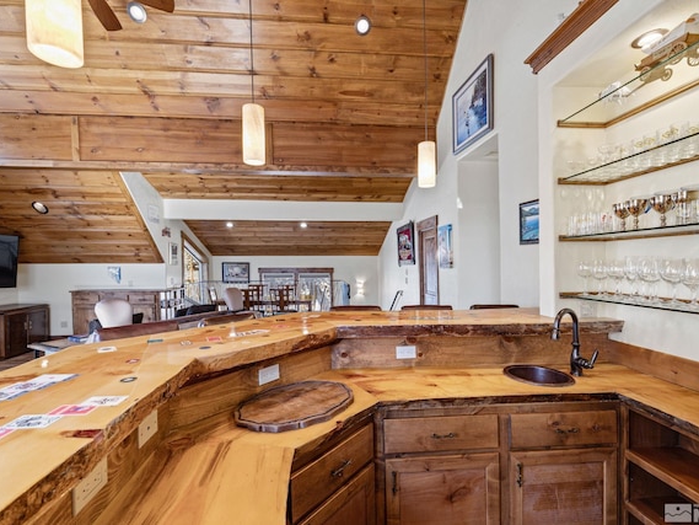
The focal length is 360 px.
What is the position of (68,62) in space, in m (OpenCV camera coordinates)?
(-1.08, -0.77, 1.39)

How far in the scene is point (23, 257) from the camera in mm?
6388

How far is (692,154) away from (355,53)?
10.8ft

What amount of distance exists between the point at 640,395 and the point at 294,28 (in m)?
4.12

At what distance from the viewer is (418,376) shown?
1930 mm

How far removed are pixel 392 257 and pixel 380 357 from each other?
601 cm

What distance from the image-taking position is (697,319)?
1614mm

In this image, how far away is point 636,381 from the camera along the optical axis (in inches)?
69.8

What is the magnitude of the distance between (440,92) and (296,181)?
2.87 m

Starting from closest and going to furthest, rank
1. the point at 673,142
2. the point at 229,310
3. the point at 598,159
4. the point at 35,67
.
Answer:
1. the point at 673,142
2. the point at 598,159
3. the point at 35,67
4. the point at 229,310

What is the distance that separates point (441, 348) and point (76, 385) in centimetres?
169

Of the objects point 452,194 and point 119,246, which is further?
point 119,246

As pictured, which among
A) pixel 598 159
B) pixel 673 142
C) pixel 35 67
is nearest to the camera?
pixel 673 142

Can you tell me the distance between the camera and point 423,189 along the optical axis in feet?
19.0

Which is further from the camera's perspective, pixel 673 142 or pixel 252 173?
pixel 252 173

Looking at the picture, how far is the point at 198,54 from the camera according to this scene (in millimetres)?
3835

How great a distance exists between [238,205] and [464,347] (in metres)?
5.88

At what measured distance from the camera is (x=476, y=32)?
12.3 feet

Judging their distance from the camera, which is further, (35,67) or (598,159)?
(35,67)

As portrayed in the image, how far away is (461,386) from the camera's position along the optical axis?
1.77 metres

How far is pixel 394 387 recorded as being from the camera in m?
1.76

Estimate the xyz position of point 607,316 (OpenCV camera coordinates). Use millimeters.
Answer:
(1495, 314, 2131)

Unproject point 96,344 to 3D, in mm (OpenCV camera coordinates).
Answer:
(-1138, 370, 1627)
